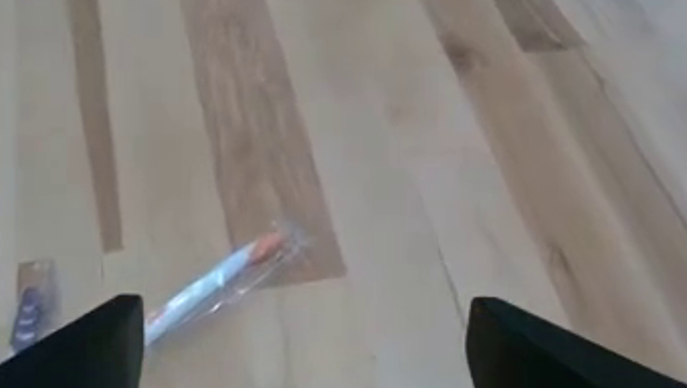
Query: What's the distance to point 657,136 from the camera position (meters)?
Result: Around 0.356 m.
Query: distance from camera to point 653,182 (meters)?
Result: Maybe 0.338 m.
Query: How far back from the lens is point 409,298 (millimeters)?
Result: I'd say 276 mm.
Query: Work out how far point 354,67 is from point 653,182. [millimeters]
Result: Around 154 mm, point to point.
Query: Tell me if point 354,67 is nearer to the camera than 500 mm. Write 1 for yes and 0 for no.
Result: 1
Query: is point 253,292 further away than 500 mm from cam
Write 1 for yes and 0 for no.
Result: 0
